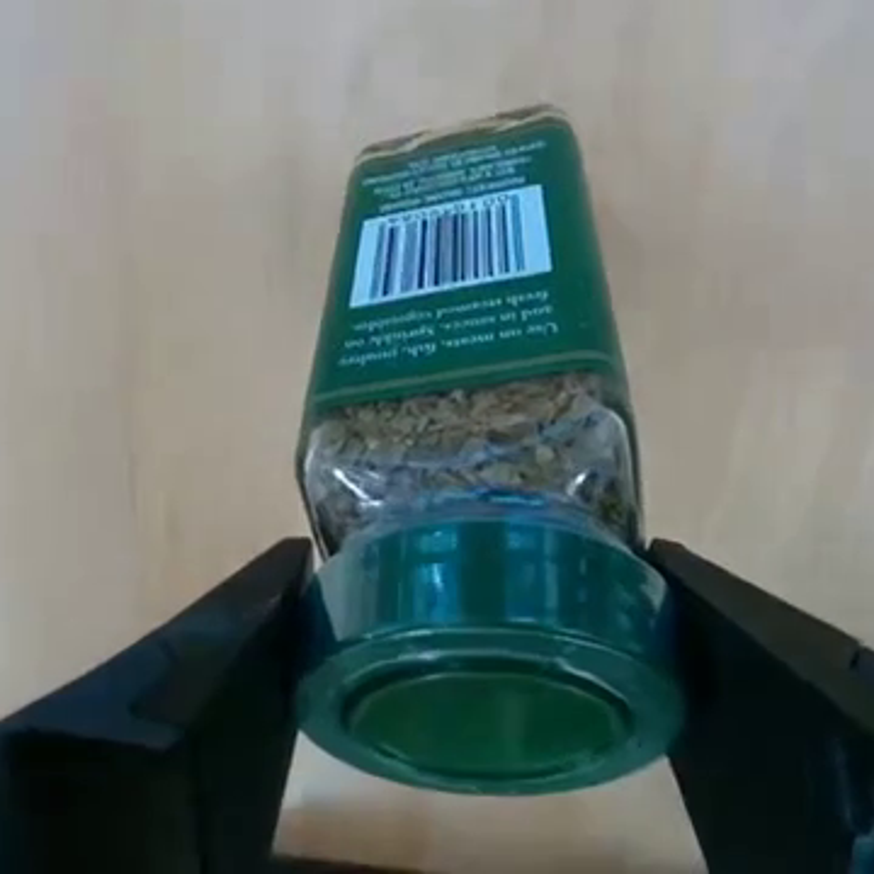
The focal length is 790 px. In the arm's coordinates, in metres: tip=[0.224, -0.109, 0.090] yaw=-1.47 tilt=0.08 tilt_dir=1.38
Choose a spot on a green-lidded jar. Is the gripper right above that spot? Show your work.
Green-lidded jar: pixel (489, 683)
Spot straight below the gripper: (457, 581)
Offset right in the picture ≈ 0.003 m
Offset up in the picture ≈ 0.007 m (as if seen from straight overhead; perspective puts the point's pixel below the landing spot)
Picture right, in the arm's axes = (cos(yaw), sin(yaw)) = (cos(-1.47), sin(-1.47)) = (0.101, -0.995)
Picture up, in the arm's axes = (-sin(yaw), cos(yaw)) = (0.995, 0.101)
Move = offset right * picture right + offset up * picture up = 0.003 * (0.101, -0.995) + 0.007 * (0.995, 0.101) = (0.007, -0.002) m
New position = tip + move = (0.224, -0.109) + (0.007, -0.002) = (0.231, -0.111) m
Length of the move = sqrt(0.007^2 + (-0.002)^2) = 0.007 m
Lined up (within 0.02 m)? 0.007 < 0.02, so yes
